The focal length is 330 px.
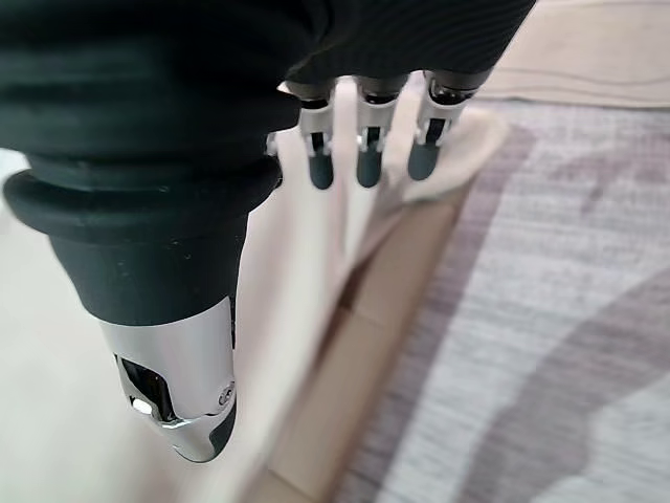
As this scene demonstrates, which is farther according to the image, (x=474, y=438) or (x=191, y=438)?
(x=474, y=438)

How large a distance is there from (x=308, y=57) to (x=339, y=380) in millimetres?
410

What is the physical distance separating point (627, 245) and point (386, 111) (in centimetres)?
75.1

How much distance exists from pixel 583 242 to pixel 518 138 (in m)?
0.269

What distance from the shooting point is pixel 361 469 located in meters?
0.543

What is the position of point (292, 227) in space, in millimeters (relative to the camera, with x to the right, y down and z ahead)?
(-33, -46, 388)

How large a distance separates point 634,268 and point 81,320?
880 millimetres

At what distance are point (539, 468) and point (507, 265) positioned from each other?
1.126 ft

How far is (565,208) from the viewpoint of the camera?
68.2 cm

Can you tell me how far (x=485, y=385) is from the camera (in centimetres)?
57.6

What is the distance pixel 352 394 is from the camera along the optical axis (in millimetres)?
429

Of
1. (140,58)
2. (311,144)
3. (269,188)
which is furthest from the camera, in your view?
(311,144)

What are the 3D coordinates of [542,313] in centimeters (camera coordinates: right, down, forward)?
(40.9, 8.7, 61.0)

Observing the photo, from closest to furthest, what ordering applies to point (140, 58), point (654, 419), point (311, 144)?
point (140, 58)
point (311, 144)
point (654, 419)

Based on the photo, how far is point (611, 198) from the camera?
26.83 inches

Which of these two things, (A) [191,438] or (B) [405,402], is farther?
(B) [405,402]

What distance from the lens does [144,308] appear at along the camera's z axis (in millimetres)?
56

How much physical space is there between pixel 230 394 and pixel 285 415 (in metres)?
0.362

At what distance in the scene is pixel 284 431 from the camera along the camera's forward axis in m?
0.408

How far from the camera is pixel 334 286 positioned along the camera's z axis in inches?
17.16

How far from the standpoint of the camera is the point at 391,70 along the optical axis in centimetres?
10.5

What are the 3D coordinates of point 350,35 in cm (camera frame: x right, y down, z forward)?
(0.8, -5.9, 8.4)

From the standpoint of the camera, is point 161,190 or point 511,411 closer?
point 161,190
